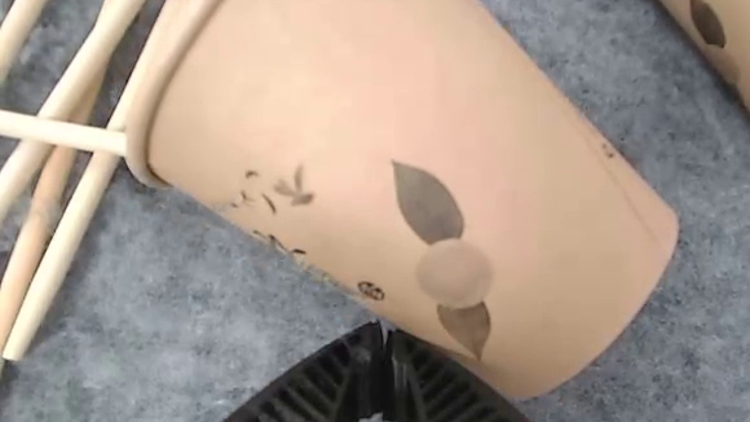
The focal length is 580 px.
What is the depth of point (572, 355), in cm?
11.8
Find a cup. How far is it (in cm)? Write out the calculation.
Position in the image: (389, 161)
Endpoints: (213, 12), (653, 286)
Apparent span = sqrt((653 - 213)^2 + (286 - 12)^2) = 518 px
Actual span ≈ 9.4 cm
Depth = focal length * actual span / apparent span = 580 * 9.4 / 518 = 10.5 cm
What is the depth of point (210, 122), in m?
0.101
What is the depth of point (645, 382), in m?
0.155
